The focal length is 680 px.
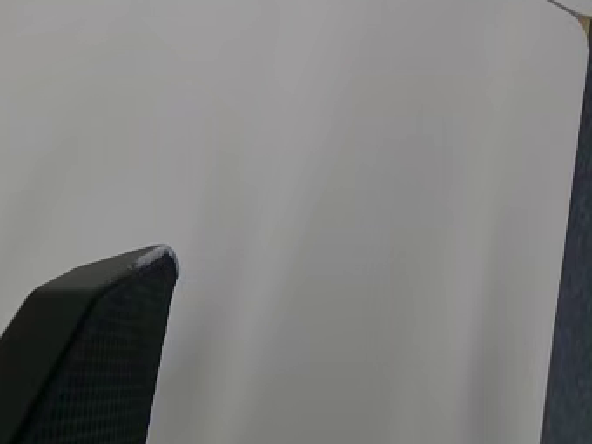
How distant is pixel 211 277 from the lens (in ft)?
0.592

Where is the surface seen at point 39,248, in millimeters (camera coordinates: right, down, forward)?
(-62, 6, 169)

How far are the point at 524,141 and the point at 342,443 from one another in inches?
4.74

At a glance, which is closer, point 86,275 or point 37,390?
point 37,390

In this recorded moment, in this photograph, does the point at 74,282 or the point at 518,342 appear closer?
the point at 74,282

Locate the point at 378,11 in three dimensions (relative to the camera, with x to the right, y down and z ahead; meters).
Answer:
(0.028, -0.072, 0.227)

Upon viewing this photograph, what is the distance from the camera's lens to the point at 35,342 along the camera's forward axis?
0.071 m

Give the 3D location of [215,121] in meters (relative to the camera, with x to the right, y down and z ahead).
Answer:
(-0.023, -0.029, 0.195)

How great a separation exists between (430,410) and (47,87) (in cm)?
13.5

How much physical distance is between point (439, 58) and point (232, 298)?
0.368 ft

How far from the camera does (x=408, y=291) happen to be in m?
0.197

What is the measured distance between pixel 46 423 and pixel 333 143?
151 millimetres

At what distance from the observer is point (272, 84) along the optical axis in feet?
0.672

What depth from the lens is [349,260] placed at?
19.4cm

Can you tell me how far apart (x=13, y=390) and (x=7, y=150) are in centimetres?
12.2

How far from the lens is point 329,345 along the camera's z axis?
7.27 inches

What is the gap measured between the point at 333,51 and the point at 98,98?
0.075m

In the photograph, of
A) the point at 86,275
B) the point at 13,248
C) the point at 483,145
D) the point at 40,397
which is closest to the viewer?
the point at 40,397

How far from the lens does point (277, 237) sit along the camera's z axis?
190mm

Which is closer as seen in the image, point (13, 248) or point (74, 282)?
point (74, 282)

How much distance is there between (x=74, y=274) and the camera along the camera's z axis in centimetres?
8.8

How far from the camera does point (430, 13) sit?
0.235 m

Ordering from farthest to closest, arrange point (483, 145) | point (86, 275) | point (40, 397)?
1. point (483, 145)
2. point (86, 275)
3. point (40, 397)
